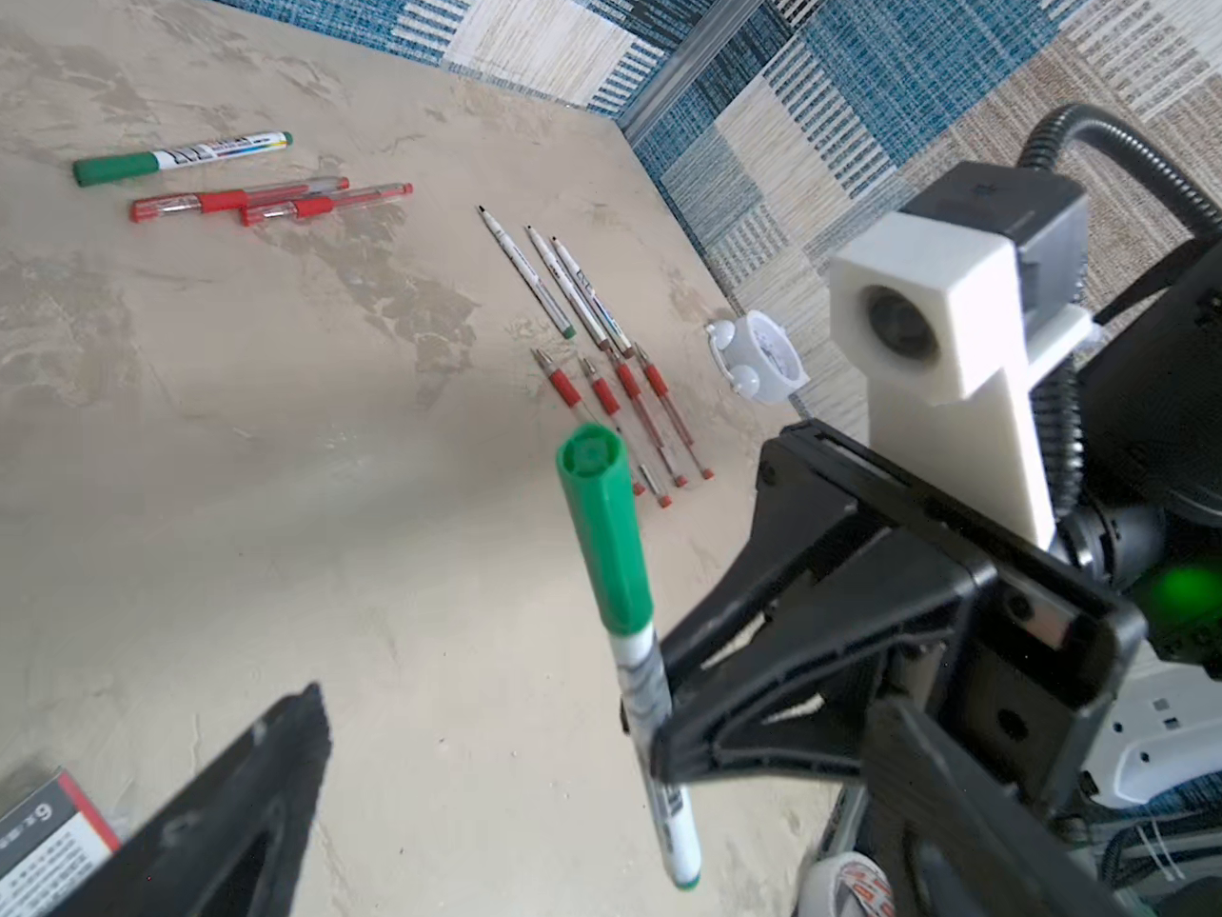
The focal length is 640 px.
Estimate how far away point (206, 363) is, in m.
0.331
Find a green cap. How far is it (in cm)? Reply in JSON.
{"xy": [583, 487], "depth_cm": 10.6}
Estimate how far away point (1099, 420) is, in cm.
19.6
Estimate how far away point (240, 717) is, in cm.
26.4
